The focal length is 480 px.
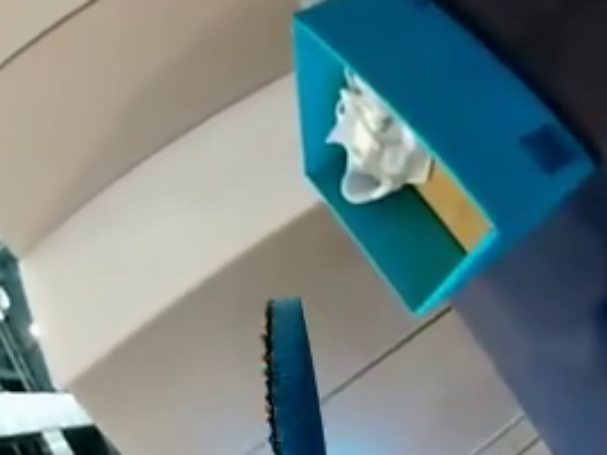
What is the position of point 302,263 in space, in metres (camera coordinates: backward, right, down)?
(-1.788, -0.004, 0.135)

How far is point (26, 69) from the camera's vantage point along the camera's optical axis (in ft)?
5.982

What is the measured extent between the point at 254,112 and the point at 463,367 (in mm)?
1470

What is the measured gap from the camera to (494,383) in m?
1.915

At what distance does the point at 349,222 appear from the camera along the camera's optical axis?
0.760 meters

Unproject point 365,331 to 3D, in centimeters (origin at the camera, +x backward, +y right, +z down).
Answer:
(-190.5, 25.5, 42.2)

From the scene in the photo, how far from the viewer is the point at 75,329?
1.672 metres

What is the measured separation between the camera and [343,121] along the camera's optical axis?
594 mm

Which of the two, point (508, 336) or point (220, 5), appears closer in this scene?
point (508, 336)

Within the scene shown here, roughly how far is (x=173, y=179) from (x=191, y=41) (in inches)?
26.65

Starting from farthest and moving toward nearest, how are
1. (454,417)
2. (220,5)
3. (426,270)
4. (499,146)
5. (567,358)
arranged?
(220,5) → (454,417) → (426,270) → (567,358) → (499,146)

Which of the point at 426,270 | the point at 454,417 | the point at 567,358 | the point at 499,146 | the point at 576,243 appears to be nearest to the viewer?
the point at 499,146

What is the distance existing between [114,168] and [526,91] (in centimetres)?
199.0

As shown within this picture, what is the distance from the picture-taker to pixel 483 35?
17.27 inches

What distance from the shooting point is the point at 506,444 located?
74.82 inches

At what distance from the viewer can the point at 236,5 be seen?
212.1cm

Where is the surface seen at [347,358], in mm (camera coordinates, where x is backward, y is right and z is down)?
(-1894, 181, 534)

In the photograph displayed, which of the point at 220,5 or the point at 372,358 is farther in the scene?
the point at 220,5

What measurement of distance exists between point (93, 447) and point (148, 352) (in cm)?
535.4

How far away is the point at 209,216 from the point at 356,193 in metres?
1.223

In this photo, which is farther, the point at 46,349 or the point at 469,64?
the point at 46,349

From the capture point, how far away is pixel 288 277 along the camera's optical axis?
1.779 m

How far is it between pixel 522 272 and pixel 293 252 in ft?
3.914
